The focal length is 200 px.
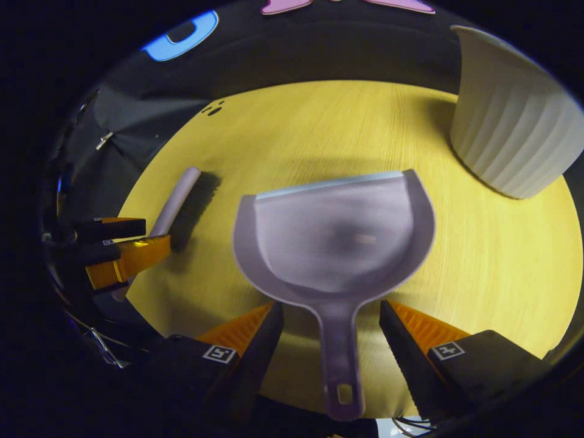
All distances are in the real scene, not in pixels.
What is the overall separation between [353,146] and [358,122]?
0.07 meters

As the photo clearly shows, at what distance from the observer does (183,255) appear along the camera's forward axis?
0.24 metres

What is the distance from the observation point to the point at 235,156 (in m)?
0.30

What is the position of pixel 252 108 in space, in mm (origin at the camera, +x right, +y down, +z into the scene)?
(-107, -290, 382)

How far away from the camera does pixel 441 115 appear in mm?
212

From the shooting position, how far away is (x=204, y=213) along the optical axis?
25.9 centimetres

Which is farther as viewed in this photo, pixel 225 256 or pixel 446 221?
pixel 225 256

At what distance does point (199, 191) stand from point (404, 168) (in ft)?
0.95

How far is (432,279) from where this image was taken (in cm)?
12.9

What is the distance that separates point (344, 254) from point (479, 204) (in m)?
0.17

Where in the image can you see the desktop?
[505, 267]

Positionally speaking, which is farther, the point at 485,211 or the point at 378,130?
the point at 378,130

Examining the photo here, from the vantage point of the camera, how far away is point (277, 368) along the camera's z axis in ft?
0.44

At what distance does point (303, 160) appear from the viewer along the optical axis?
242 millimetres

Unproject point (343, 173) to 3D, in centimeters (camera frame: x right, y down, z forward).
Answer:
(5.7, -6.0, 21.2)

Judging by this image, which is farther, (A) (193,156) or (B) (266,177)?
(A) (193,156)

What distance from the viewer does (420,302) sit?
12.5cm

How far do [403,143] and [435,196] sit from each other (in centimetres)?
10.0

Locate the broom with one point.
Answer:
(182, 198)

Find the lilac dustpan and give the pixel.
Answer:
(337, 240)

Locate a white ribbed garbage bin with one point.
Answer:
(513, 140)
